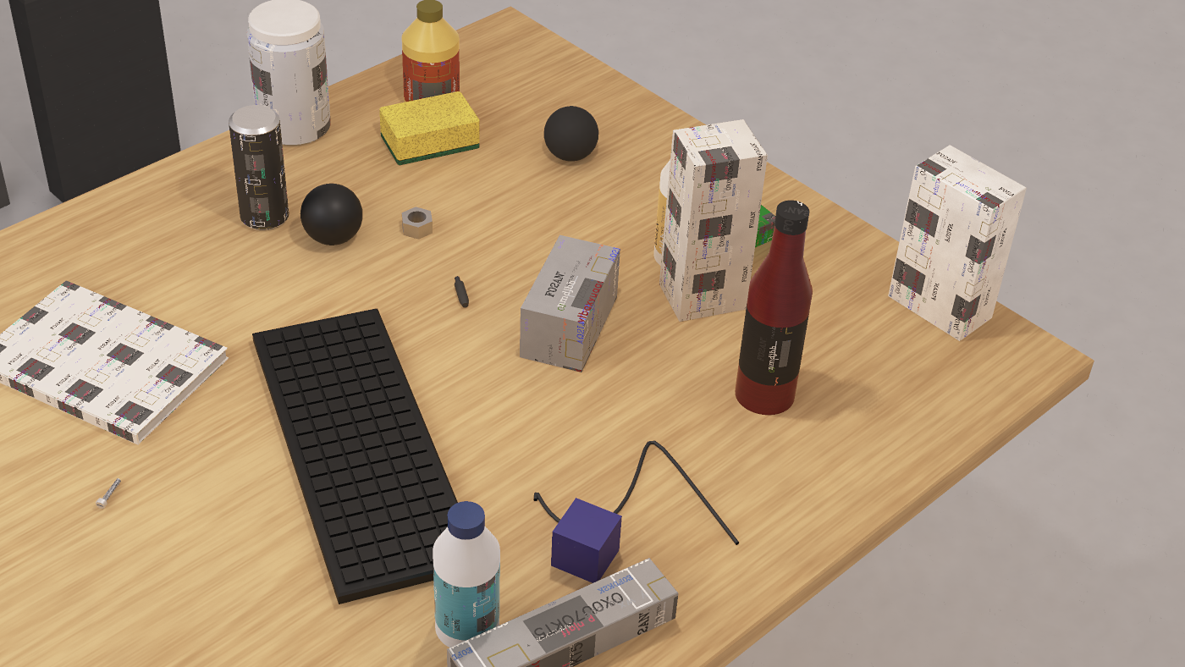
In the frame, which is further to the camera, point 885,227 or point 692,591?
point 885,227

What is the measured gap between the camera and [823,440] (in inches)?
64.19

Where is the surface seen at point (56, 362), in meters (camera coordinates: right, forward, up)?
(-0.526, 1.645, -0.029)

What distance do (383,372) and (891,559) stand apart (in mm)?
1110

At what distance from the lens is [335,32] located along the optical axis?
3524 mm

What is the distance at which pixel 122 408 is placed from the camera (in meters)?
1.602

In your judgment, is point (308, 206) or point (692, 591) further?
point (308, 206)

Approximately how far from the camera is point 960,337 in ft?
5.723

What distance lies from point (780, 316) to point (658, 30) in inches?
83.20

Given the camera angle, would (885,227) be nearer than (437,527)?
No

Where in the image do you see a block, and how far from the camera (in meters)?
(586, 541), 1.460 meters

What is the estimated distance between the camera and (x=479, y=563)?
1358 millimetres

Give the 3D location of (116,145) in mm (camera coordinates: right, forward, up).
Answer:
(-866, 3051, 343)

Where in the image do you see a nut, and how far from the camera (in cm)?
(416,223), 183.1 cm

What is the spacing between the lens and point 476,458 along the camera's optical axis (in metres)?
1.593

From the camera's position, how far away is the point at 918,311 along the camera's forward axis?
69.81 inches

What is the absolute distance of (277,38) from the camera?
1.857 meters

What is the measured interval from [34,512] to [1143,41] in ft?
9.282

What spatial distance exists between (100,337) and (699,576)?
2.133 ft
